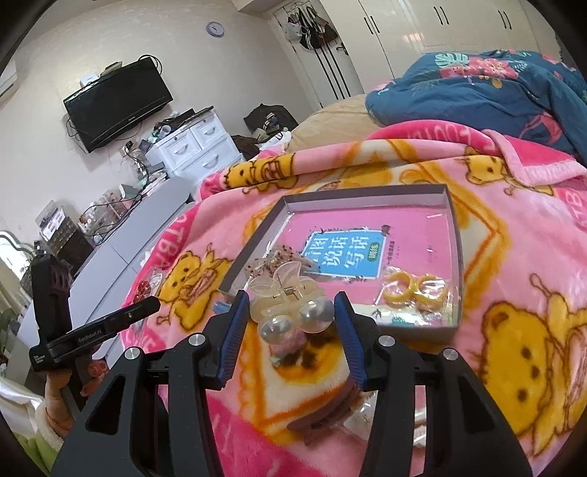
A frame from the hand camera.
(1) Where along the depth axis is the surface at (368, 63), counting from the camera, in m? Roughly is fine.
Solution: 1.79 m
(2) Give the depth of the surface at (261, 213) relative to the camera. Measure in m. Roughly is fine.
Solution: 0.50 m
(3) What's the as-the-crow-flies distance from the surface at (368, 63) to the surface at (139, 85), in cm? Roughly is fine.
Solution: 224 cm
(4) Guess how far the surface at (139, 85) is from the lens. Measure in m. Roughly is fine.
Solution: 1.07 m
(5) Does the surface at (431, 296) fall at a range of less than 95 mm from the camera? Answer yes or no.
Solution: No
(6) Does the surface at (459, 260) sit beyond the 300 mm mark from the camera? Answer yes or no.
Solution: No
